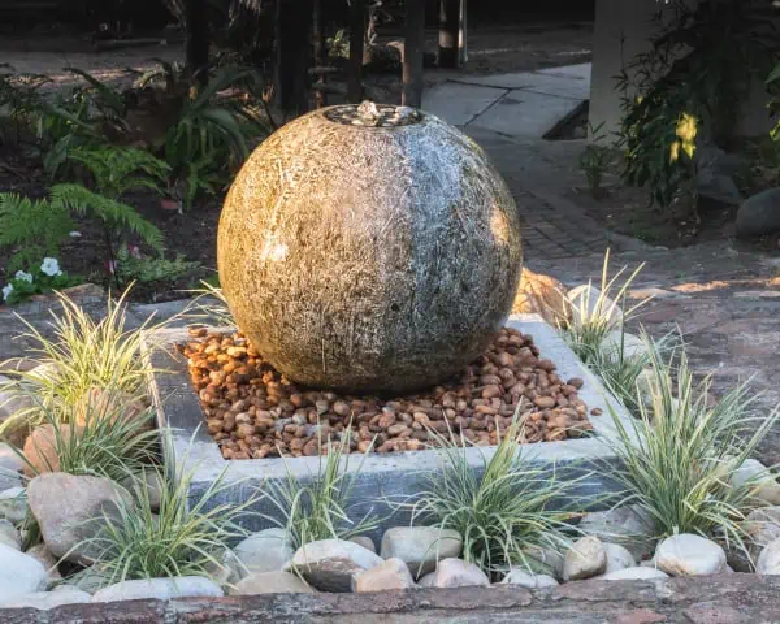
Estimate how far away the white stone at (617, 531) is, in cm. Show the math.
Opposite edges: (586, 513), (654, 550)
Real size ≈ 25.7 cm
Size in pixels = √((654 − 586)² + (550 − 513)²) = 77 px
Focal length ≈ 1230 px
Distance from the camera = focal length × real size / size in pixels = 1230 × 25.7 / 77 = 410.5 cm
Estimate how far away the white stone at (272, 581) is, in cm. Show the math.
Opposite edges: (229, 593), (314, 590)
Real size ≈ 24.9 cm
Size in pixels = √((314 − 229)² + (593 − 590)²) = 85 px
Distance from the camera = focal length × real size / size in pixels = 1230 × 24.9 / 85 = 360.3 cm
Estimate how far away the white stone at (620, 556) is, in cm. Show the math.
Opposite edges: (606, 561), (635, 561)
Real size ≈ 9.3 cm
Size in pixels = 635 − 606 = 29 px
Distance from the camera = focal length × real size / size in pixels = 1230 × 9.3 / 29 = 394.4 cm
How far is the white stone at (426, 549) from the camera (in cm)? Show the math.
Opposite edges: (379, 552), (461, 552)
Real size ≈ 25.6 cm
Size in pixels = 461 − 379 = 82 px
Distance from the camera = focal length × real size / size in pixels = 1230 × 25.6 / 82 = 384.0 cm
